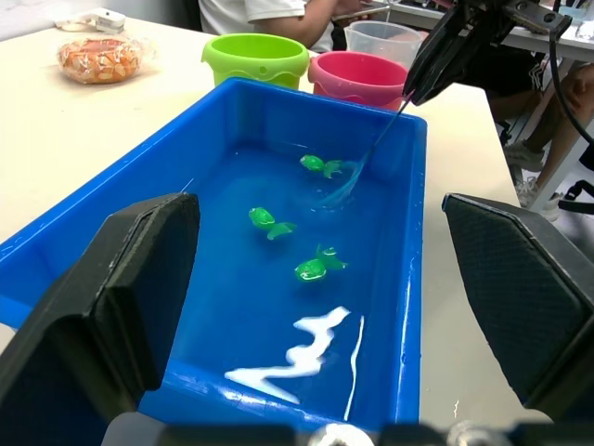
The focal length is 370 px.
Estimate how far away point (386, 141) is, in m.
0.316
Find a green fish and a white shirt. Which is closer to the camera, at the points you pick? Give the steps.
Green fish: pixel (263, 218), depth ≈ 27.9 cm
White shirt: pixel (224, 16), depth ≈ 88.0 cm
Compare the depths: 27.9 < 88.0
Closer: green fish
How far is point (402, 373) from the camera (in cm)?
13.5
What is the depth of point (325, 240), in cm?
27.1
